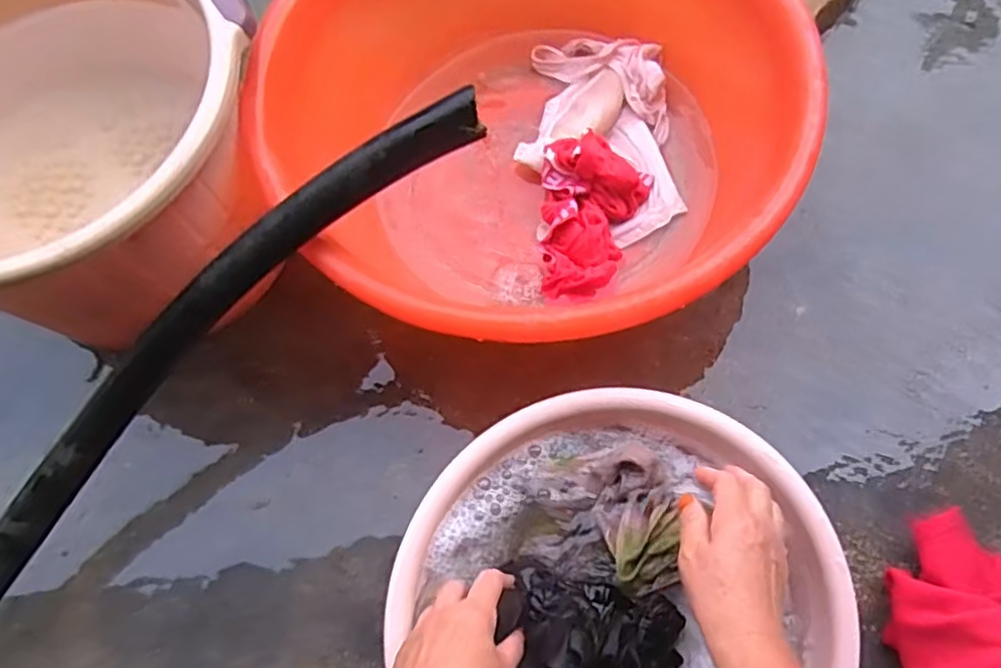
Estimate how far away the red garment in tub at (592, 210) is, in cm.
70.8
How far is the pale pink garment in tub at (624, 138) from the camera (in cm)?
77.4
